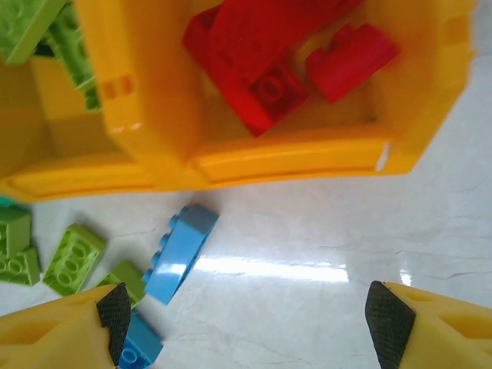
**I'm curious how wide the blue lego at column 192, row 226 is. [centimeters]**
2.5 centimetres

